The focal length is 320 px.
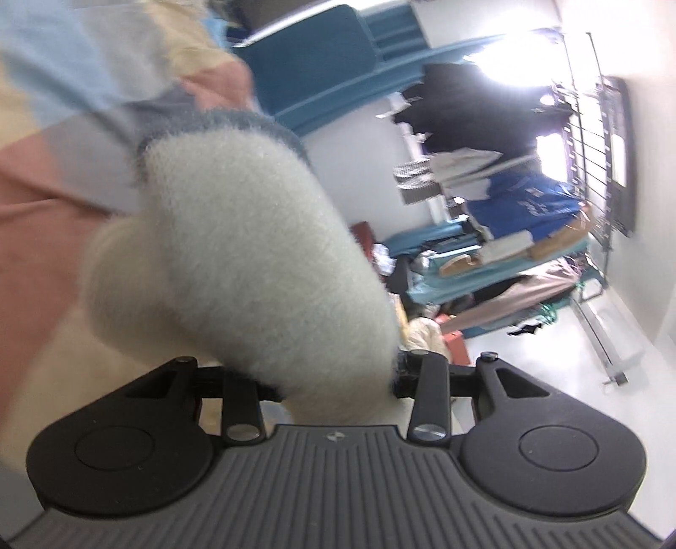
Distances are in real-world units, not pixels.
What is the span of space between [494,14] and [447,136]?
4.084ft

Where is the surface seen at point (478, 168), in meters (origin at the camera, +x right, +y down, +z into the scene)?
(0.802, -0.553, 1.630)

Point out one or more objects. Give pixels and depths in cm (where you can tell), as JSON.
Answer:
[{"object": "fluffy white garment", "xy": [253, 261], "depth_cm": 8.4}, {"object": "clothes rack", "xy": [577, 115]}]

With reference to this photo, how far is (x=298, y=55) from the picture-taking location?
1.157 m

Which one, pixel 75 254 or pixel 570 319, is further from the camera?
pixel 570 319

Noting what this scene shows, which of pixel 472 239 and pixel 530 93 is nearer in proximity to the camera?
pixel 530 93

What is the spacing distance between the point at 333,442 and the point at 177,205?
0.232 feet

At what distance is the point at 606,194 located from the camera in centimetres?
139.9

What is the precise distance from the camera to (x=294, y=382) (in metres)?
0.090

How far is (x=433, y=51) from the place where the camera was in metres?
1.677

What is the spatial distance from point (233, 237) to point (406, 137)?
2366 mm

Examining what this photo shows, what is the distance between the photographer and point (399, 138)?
219.8 cm

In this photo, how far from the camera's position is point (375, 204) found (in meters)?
2.561

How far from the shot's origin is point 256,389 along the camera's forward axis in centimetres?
8.5

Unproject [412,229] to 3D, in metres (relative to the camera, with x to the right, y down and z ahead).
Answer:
(0.635, -0.311, 2.669)

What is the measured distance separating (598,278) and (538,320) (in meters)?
0.732

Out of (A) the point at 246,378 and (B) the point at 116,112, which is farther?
(B) the point at 116,112

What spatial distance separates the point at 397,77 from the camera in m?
1.837
